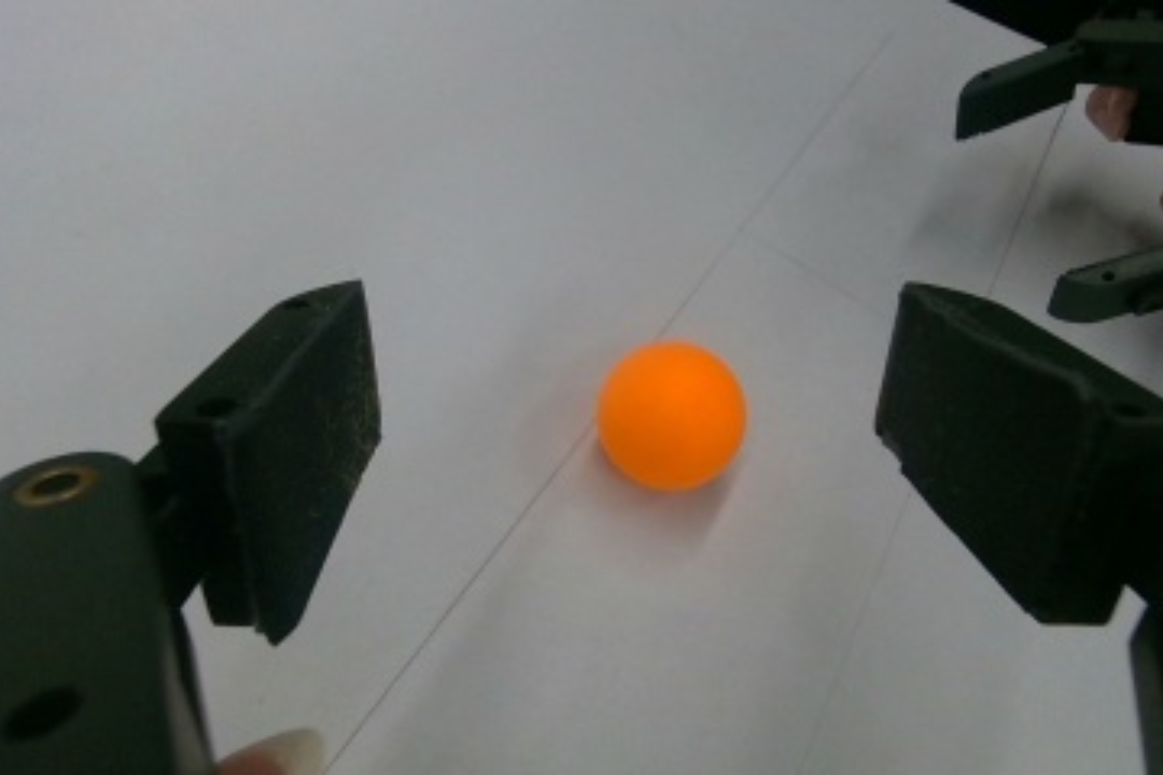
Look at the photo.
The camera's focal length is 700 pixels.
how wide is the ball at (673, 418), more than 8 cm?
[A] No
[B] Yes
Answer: A
